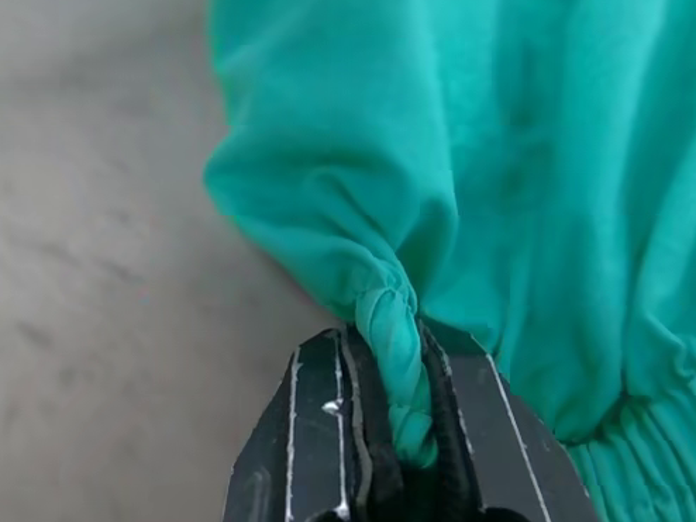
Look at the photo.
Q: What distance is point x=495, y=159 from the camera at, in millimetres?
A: 104 millimetres
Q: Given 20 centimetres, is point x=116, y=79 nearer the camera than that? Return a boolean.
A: true
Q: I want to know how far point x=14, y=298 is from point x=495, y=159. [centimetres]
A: 9.1 centimetres
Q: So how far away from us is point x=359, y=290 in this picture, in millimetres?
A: 85 millimetres
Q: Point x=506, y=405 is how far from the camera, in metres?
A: 0.067 metres
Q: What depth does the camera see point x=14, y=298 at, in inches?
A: 3.7 inches
